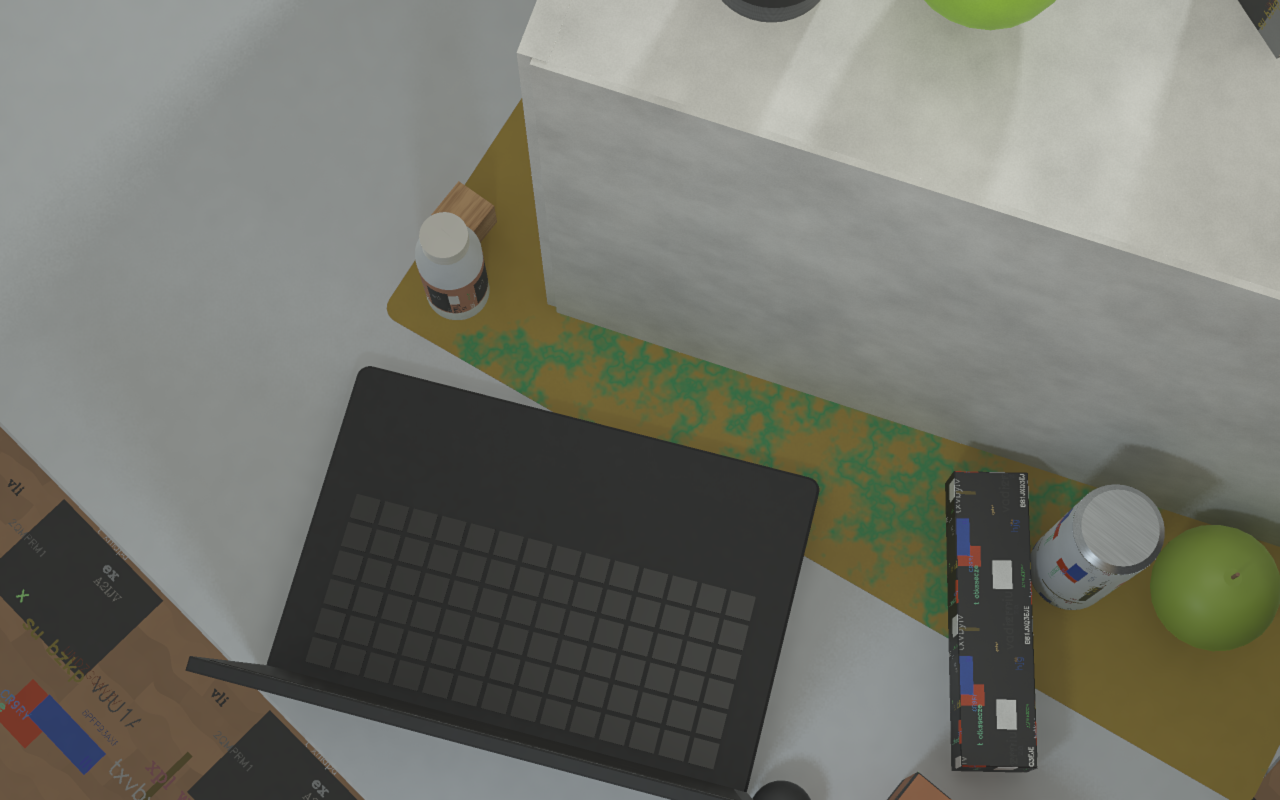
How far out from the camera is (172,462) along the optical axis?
1240mm

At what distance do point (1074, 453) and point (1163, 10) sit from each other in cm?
35.1

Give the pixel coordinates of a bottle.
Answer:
[451, 267]

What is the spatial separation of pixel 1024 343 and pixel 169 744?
3.562 feet

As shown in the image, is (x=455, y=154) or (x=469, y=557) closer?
(x=469, y=557)

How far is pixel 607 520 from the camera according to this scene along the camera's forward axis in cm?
122.0

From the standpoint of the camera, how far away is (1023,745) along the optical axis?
1160 millimetres

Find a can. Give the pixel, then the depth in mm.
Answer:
[1097, 547], 1093 mm

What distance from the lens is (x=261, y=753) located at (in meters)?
1.821

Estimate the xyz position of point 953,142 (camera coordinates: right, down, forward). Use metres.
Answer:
(0.147, -0.121, 0.897)

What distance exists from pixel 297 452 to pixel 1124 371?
1.745 feet

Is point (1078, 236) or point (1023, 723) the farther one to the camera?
point (1023, 723)

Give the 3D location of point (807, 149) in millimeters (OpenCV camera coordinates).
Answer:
(79, -117, 895)

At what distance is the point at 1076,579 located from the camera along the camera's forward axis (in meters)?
1.137

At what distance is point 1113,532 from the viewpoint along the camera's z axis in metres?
1.096

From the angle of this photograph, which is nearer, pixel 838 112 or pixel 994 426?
pixel 838 112

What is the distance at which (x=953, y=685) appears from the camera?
118.9cm

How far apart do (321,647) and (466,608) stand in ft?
0.307

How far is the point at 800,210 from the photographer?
96.5cm
